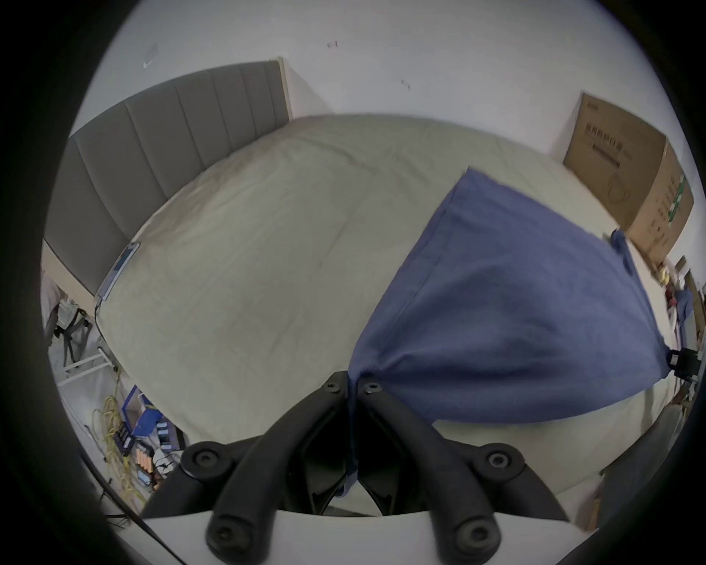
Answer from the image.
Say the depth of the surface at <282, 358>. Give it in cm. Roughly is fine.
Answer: 16 centimeters
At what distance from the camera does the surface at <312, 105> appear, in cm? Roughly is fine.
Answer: 80 centimeters
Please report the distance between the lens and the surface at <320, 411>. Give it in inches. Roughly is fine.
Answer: 3 inches
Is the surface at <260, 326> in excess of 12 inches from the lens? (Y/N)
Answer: N
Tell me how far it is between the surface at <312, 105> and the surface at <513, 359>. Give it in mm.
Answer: 1223 millimeters
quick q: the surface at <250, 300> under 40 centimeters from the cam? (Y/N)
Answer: Y
